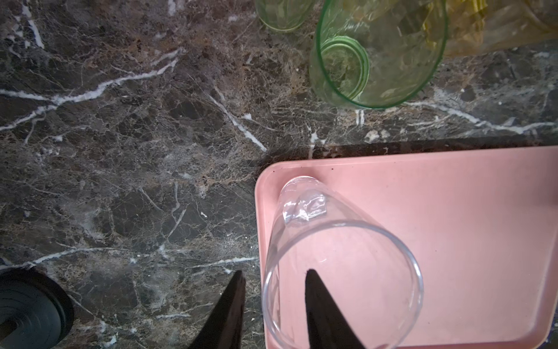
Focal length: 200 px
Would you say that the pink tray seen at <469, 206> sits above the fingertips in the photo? yes
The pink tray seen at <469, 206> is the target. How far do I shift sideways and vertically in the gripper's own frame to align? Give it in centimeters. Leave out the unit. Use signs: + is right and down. 24.4, 5.9
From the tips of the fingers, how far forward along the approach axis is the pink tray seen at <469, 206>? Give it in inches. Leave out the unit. 5.1
